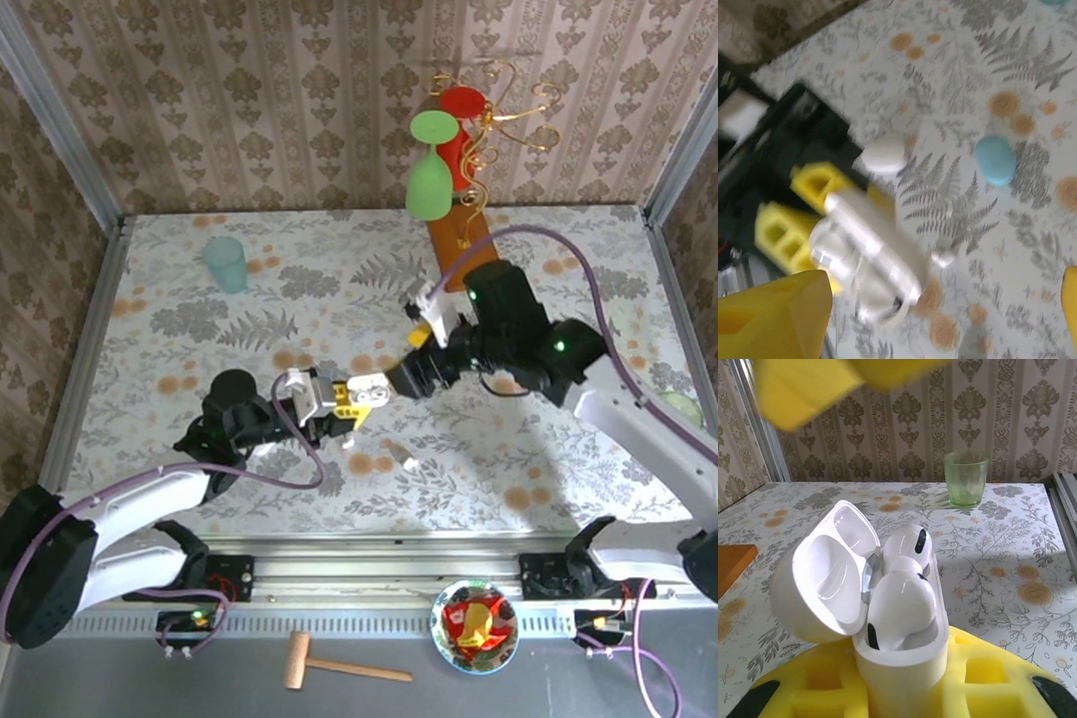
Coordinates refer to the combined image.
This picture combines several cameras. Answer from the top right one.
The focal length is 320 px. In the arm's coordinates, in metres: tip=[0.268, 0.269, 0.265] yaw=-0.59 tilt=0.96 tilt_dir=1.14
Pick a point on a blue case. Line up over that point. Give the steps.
Blue case: at (995, 159)
Where the gripper would land: (1002, 320)
Error right in the picture ≈ 0.010 m (measured in the arm's xy plane; from this camera angle, the point appears left of the landing spot)
Error up in the picture ≈ 0.159 m
Picture right, in the arm's axes = (cos(yaw), sin(yaw)) = (cos(-0.59), sin(-0.59)) = (0.831, -0.556)
Picture up, in the arm's axes = (-sin(yaw), cos(yaw)) = (0.556, 0.831)
Move = error right · picture right + error up · picture up = 0.010 · (0.831, -0.556) + 0.159 · (0.556, 0.831) = (0.097, 0.127) m
Goal = tip + move = (0.268, 0.269) + (0.097, 0.127) = (0.365, 0.396) m
Length of the move = √(0.097² + 0.127²) = 0.160 m
Already lined up (within 0.02 m)? 0.160 ≥ 0.02, so no
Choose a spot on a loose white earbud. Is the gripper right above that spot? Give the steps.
Loose white earbud: at (943, 258)
Where the gripper would land: (1002, 320)
Error right in the picture ≈ -0.056 m
Error up in the picture ≈ 0.060 m
Picture right, in the arm's axes = (cos(yaw), sin(yaw)) = (cos(-0.59), sin(-0.59)) = (0.831, -0.556)
Picture up, in the arm's axes = (-sin(yaw), cos(yaw)) = (0.556, 0.831)
Move = error right · picture right + error up · picture up = -0.056 · (0.831, -0.556) + 0.060 · (0.556, 0.831) = (-0.013, 0.081) m
Goal = tip + move = (0.268, 0.269) + (-0.013, 0.081) = (0.255, 0.350) m
Length of the move = √((-0.013)² + 0.081²) = 0.082 m
Lined up (within 0.02 m)? 0.082 ≥ 0.02, so no
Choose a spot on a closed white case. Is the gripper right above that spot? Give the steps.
Closed white case: at (883, 154)
Where the gripper would land: (1002, 320)
Error right in the picture ≈ -0.125 m
Error up in the picture ≈ 0.187 m
Picture right, in the arm's axes = (cos(yaw), sin(yaw)) = (cos(-0.59), sin(-0.59)) = (0.831, -0.556)
Picture up, in the arm's axes = (-sin(yaw), cos(yaw)) = (0.556, 0.831)
Move = error right · picture right + error up · picture up = -0.125 · (0.831, -0.556) + 0.187 · (0.556, 0.831) = (0.000, 0.225) m
Goal = tip + move = (0.268, 0.269) + (0.000, 0.225) = (0.268, 0.494) m
Length of the move = √(0.000² + 0.225²) = 0.225 m
Lined up (within 0.02 m)? 0.225 ≥ 0.02, so no
